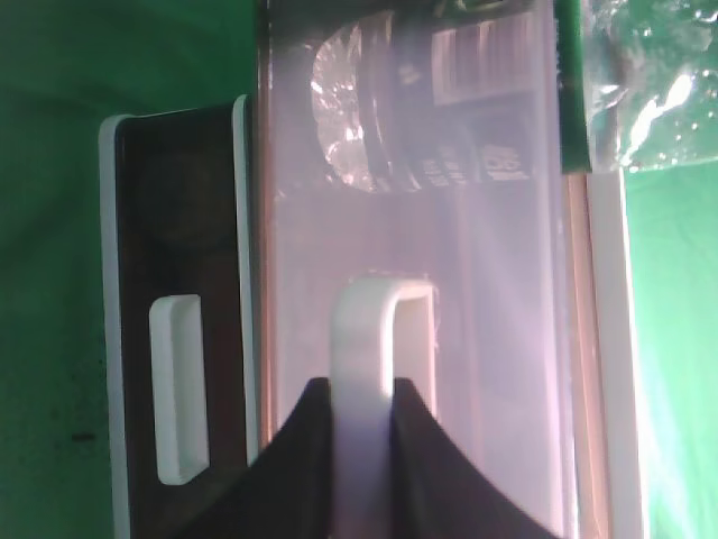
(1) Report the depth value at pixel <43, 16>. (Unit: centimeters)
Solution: 31.4 cm
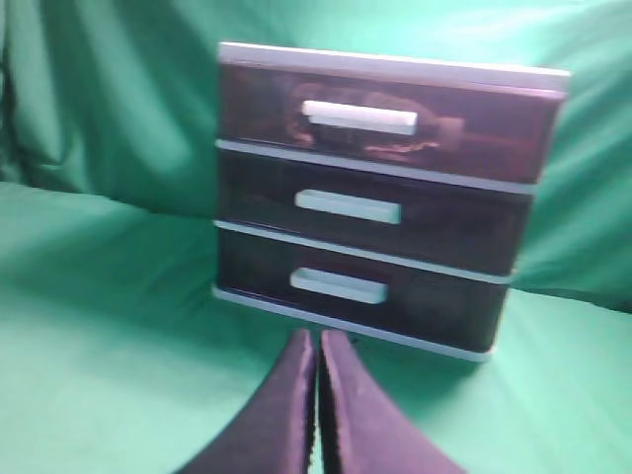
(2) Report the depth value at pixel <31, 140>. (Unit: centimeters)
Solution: 81.5 cm
